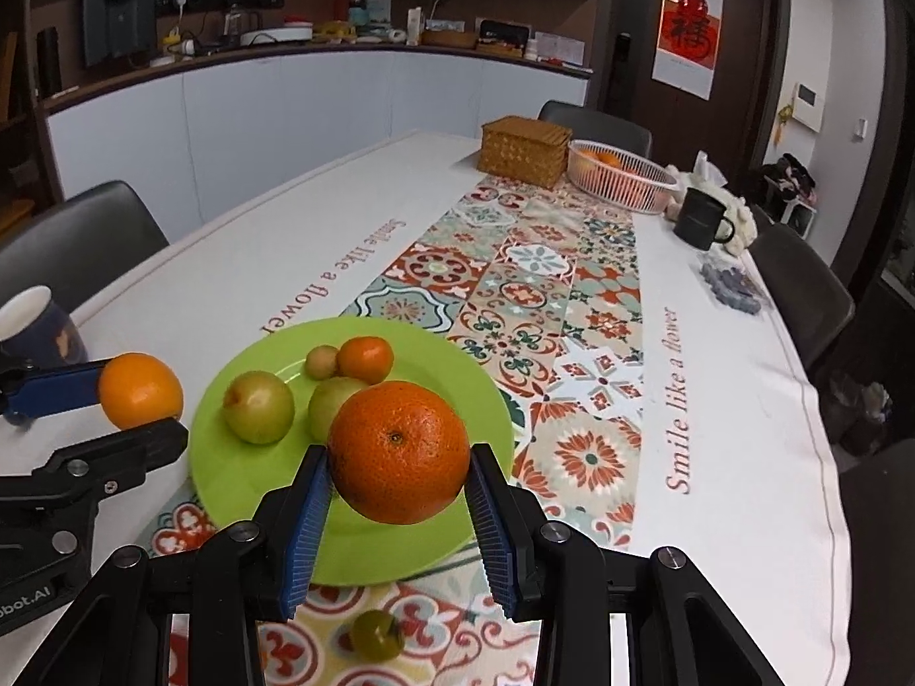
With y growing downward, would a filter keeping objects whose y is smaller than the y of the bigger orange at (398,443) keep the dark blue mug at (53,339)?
yes
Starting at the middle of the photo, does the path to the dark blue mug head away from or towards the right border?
away from
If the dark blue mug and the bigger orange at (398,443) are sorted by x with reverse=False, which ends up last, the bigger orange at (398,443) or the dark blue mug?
the bigger orange
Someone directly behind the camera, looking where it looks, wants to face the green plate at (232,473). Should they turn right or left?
left
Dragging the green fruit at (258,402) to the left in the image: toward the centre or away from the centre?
away from the centre
